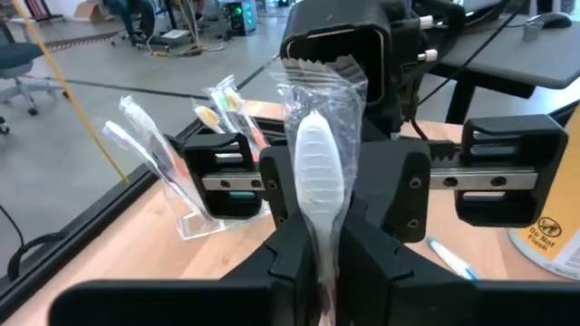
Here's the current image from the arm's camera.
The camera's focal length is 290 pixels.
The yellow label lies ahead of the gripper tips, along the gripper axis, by 7.4 inches.
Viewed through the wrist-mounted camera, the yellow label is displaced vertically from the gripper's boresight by 5.2 inches down.
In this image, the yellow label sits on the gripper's right.
